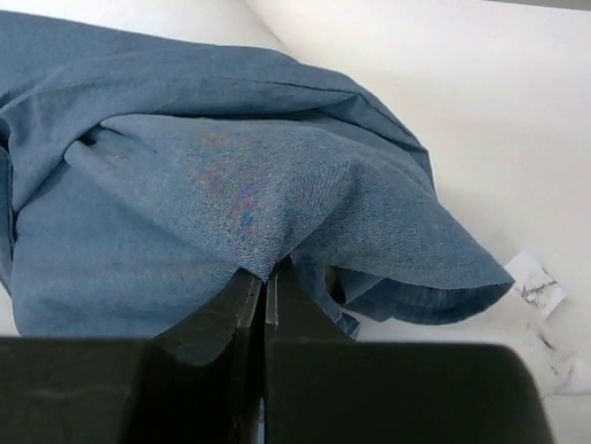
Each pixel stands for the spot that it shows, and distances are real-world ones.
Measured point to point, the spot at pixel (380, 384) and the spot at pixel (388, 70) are 50.4 centimetres apart.
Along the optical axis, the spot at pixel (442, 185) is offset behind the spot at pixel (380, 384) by 41.8 centimetres.
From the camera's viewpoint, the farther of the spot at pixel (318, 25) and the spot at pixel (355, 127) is the spot at pixel (318, 25).
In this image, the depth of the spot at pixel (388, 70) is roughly 49.3 centimetres.
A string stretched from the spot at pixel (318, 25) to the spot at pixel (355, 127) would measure 37.6 centimetres.
